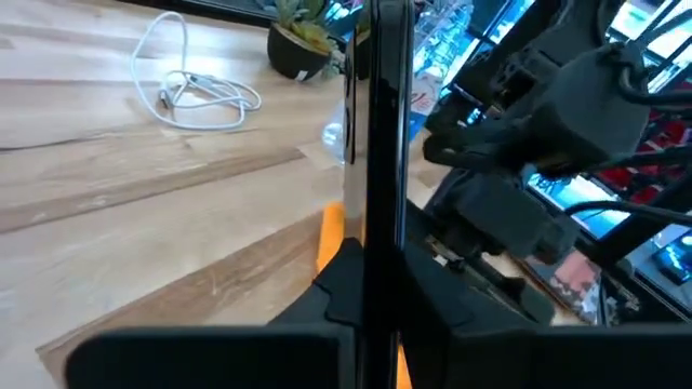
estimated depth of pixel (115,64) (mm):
357
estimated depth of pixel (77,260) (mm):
199
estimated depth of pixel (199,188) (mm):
288
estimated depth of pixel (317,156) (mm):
419
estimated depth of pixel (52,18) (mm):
361
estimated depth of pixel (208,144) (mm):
335
